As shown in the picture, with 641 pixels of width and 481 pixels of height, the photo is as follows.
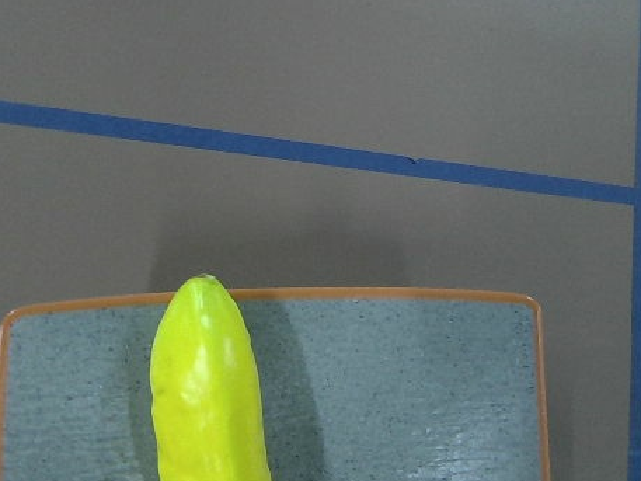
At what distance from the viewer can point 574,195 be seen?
0.349 metres

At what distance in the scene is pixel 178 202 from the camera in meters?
0.315

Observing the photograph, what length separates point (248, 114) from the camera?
32.3cm

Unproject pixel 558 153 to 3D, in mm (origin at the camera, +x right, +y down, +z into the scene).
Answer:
(131, -48, 350)

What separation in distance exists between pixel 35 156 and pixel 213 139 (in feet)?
0.264

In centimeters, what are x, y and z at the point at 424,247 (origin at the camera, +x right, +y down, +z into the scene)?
(5.4, 0.4, 33.3)

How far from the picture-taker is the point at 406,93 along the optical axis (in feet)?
1.108

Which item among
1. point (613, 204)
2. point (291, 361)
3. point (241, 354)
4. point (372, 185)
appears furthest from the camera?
point (613, 204)

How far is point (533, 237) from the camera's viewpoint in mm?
344

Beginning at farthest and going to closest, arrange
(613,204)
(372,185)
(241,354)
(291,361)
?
(613,204), (372,185), (291,361), (241,354)

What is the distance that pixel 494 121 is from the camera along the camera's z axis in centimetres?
34.5

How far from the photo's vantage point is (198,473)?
23.5cm

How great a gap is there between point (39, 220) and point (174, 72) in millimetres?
93

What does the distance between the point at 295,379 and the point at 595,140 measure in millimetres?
216

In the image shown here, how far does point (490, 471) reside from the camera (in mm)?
275

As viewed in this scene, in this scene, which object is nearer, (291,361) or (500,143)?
(291,361)

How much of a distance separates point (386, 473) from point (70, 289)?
0.533ft

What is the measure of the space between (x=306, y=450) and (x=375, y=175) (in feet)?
0.457

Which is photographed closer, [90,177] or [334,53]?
[90,177]

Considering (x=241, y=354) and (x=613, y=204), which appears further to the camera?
(x=613, y=204)

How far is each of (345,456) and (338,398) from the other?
0.023m

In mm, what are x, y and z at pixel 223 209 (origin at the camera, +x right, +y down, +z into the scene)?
(-47, -15, 318)

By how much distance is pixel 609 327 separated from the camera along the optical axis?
34.7 centimetres
